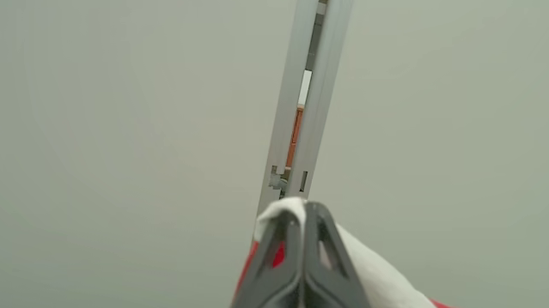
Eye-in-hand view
depth to the point at [546, 74] = 73 cm
Euclidean distance the point at [140, 208] to the point at [421, 52] = 50 cm
larger camera distance the point at [467, 234] or the point at [342, 110] = the point at [467, 234]
sensor-to-point at [421, 52] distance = 67 cm
farther of the point at [140, 208] and the point at [477, 178] = the point at [477, 178]
range to the point at [203, 56] = 60 cm
